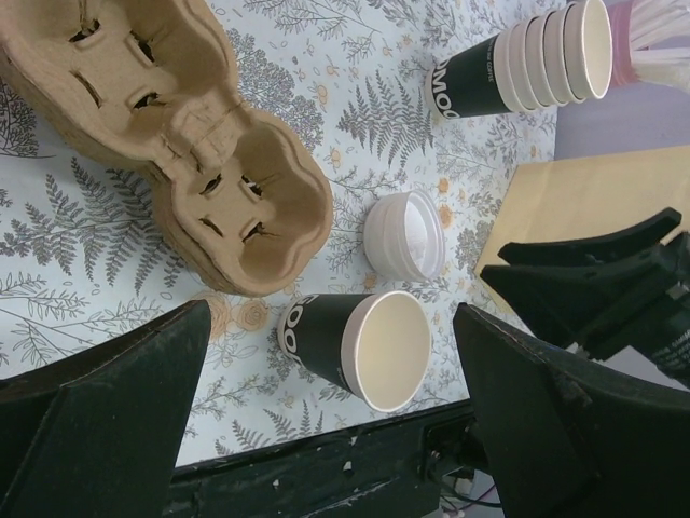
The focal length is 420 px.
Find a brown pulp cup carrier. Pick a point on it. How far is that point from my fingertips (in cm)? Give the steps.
Where the fingertips would meet: pixel (332, 314), depth ≈ 14.9 cm
Brown pulp cup carrier: pixel (133, 78), depth ≈ 25.2 cm
Forward = object depth − fingertip depth = 25.2 − 14.9 = 10.3 cm
Right of the fingertips ≈ -12.1 cm
Down from the fingertips ≈ -12.9 cm
Distance = √(forward² + right² + down²) = √(10.3² + (-12.1)² + (-12.9)²) = 20.5 cm
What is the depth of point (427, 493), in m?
0.539
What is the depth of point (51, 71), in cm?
19.3
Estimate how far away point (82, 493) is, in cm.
7.6
